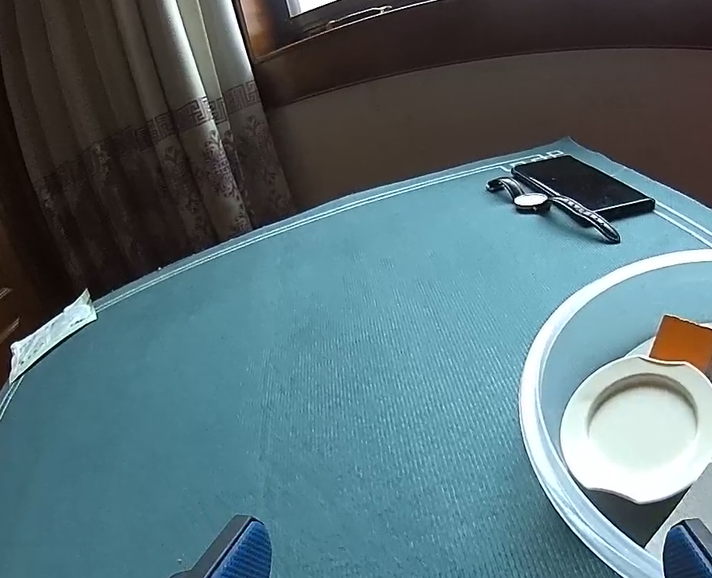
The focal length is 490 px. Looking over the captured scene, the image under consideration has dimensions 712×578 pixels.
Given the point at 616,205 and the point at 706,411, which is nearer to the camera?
the point at 706,411

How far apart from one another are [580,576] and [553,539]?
0.02 metres

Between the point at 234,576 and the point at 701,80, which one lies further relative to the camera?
the point at 701,80

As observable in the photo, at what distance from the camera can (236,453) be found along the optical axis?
26.3 centimetres

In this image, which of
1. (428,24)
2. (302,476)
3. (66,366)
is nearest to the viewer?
(302,476)

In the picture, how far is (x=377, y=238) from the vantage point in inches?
17.89

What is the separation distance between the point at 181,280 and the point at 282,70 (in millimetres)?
532

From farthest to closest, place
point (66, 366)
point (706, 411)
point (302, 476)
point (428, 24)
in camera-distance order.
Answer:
point (428, 24) → point (66, 366) → point (302, 476) → point (706, 411)

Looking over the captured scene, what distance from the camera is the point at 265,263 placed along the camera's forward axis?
488 millimetres

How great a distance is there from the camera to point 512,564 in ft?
0.51

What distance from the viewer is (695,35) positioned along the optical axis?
1.647 ft

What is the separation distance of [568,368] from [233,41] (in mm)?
886

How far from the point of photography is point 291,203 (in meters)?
0.99

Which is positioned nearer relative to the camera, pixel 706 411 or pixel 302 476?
pixel 706 411

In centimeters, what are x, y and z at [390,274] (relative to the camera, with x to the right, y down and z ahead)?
(2.7, -1.2, 38.5)

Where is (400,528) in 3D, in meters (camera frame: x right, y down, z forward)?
(0.016, 0.099, 0.187)

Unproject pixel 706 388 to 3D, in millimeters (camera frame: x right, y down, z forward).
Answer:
(131, 33, 148)

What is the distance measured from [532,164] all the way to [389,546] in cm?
43.5

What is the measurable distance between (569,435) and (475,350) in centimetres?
10.5

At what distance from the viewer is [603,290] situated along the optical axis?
0.23 metres

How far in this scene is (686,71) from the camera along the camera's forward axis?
53.3cm

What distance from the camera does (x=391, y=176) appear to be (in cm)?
87.5

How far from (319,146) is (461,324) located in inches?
27.60
